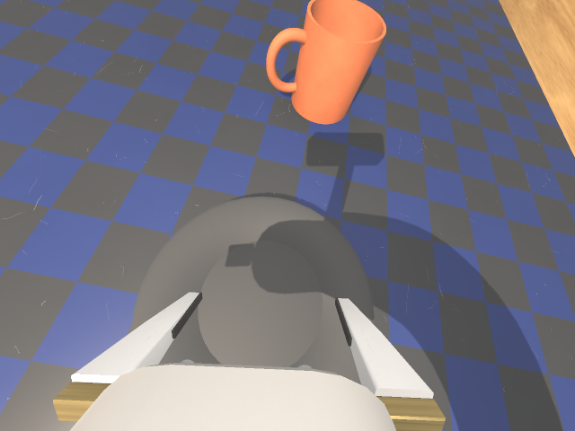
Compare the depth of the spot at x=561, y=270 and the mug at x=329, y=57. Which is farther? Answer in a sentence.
Of the spot at x=561, y=270 and the mug at x=329, y=57, the camera is farther from the spot at x=561, y=270.

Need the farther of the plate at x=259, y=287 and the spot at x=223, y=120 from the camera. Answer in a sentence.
Depth comparison of the plate at x=259, y=287 and the spot at x=223, y=120: the farther is the spot at x=223, y=120.

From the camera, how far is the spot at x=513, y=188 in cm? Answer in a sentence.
Along the camera's viewing axis, the spot at x=513, y=188 is 26.0 cm out.

